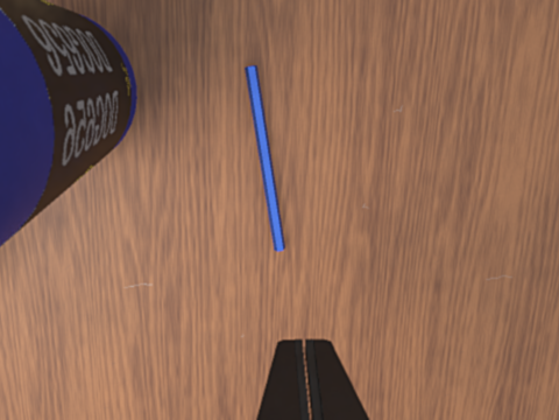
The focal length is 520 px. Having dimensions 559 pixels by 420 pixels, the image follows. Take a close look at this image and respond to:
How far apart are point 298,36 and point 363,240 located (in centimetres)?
9.3

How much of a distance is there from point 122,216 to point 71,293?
43 mm

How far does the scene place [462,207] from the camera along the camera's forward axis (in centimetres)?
24.0

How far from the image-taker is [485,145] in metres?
0.23

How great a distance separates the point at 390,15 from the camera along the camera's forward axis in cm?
21.4

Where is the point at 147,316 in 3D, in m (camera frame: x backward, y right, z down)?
(-0.236, -0.061, 0.049)

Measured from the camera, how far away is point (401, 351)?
257 millimetres

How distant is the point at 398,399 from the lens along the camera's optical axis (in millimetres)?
265

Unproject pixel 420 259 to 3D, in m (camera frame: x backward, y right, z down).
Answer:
(-0.245, 0.065, 0.023)

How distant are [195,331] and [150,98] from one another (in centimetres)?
10.8

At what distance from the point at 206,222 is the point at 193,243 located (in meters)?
0.01

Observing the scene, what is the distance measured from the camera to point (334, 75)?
0.22m

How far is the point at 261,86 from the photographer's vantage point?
8.47 inches

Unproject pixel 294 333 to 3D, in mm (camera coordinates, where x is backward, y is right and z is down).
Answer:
(-248, 7, 58)

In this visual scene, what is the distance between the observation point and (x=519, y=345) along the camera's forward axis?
26.4 centimetres

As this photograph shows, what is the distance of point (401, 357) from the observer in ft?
0.85

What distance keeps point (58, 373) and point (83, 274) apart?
0.170ft

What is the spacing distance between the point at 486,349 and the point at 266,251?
12.2 cm
